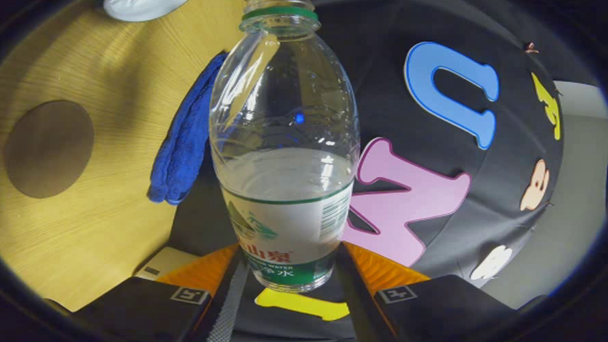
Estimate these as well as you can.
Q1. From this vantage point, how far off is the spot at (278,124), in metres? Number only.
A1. 0.075

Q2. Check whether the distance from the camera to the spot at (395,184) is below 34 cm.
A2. no

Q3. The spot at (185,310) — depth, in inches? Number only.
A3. 2.2

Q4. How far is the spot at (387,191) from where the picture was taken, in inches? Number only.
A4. 19.3

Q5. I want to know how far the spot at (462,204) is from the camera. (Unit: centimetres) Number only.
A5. 46.4

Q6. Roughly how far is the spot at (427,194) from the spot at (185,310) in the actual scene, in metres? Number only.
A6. 0.549

